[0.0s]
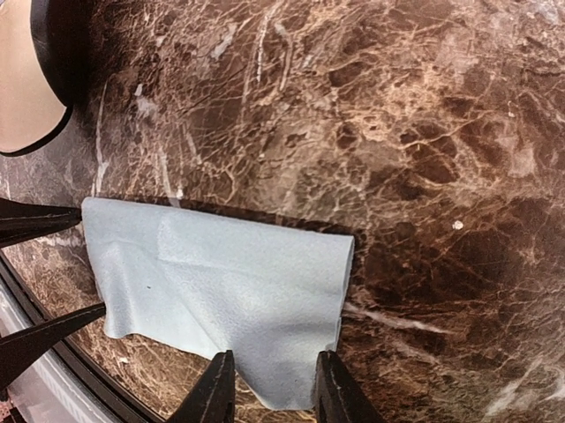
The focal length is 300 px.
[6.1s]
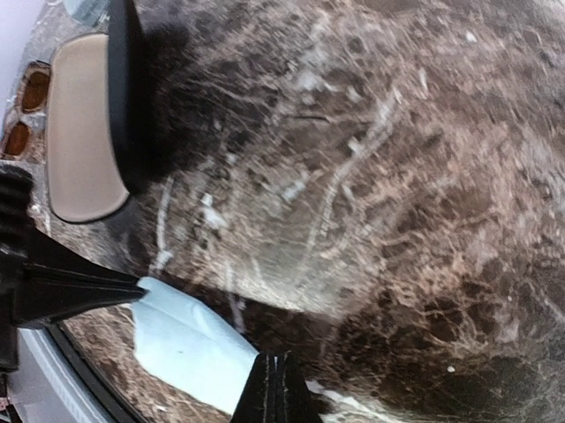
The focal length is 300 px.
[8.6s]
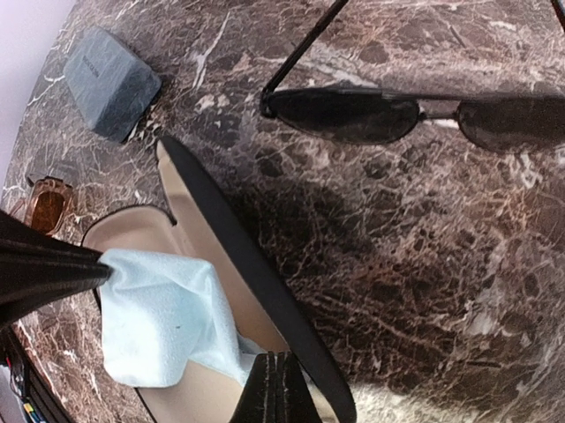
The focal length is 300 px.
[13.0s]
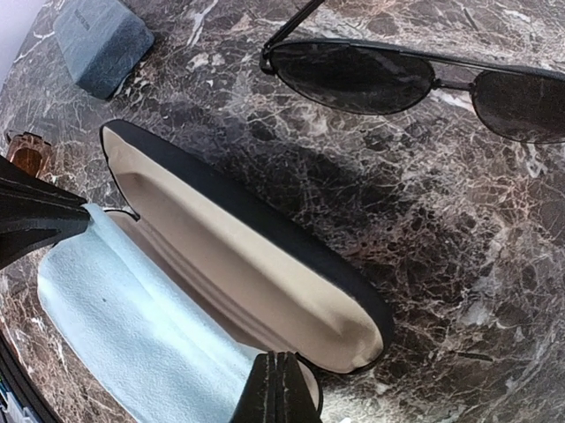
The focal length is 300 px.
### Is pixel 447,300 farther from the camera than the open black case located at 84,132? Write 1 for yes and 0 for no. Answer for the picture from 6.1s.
0

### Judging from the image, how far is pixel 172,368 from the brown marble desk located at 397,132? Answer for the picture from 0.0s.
Looks like 141 mm.

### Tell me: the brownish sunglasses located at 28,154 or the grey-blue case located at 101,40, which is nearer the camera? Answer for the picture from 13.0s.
The grey-blue case, it seems.

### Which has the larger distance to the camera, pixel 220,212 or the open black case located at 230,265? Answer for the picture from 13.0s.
It would be the open black case located at 230,265.

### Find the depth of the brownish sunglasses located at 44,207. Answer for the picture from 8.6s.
Somewhere near 234 mm.

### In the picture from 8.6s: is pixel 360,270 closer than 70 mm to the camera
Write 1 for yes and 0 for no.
0

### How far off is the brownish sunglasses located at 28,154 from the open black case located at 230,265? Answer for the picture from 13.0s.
I get 235 mm.

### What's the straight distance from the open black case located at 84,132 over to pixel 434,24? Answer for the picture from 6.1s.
About 213 mm apart.

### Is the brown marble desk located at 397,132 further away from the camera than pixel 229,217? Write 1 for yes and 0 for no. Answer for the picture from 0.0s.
0

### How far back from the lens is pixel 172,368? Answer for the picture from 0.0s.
131 mm from the camera.

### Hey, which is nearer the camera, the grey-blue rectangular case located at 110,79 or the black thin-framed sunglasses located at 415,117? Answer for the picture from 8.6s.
The black thin-framed sunglasses is in front.

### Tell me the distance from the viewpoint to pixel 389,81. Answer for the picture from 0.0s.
Estimated at 79 mm.

